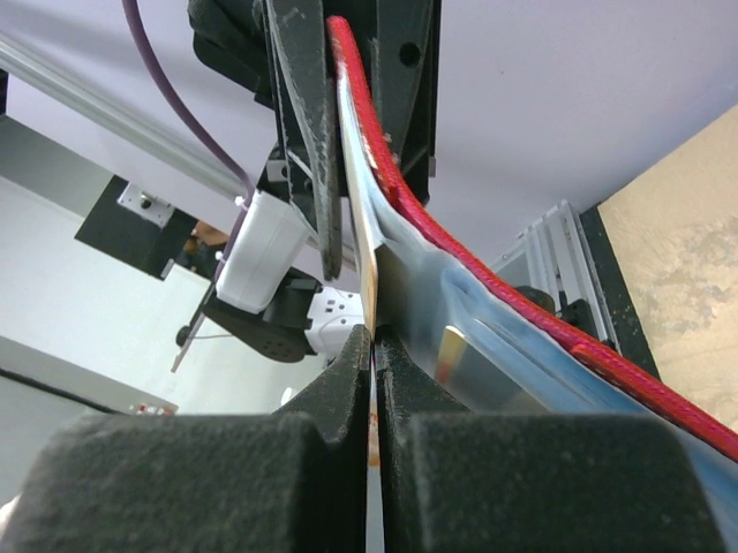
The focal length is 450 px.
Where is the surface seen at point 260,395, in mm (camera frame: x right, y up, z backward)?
(-733, -711, -2842)

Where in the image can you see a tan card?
[367, 247]

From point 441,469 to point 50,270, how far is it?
124.56 inches

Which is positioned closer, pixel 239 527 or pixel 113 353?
pixel 239 527

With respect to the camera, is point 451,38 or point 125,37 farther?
point 125,37

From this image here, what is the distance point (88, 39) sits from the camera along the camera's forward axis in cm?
59.7

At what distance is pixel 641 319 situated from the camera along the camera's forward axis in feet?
1.614

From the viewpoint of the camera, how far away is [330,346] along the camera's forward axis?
0.507 meters

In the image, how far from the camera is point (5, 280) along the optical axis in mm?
2431

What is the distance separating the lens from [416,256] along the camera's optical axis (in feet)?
0.400

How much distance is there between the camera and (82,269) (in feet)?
8.745

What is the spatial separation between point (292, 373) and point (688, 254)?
276.7cm

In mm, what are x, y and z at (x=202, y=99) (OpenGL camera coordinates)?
(-249, 262, -642)

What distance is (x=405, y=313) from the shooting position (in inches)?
5.29

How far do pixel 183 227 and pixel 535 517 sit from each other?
1251 millimetres

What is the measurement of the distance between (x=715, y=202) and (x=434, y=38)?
1.519 feet

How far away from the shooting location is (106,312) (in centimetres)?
261.7

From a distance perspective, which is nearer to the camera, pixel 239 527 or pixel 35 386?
pixel 239 527
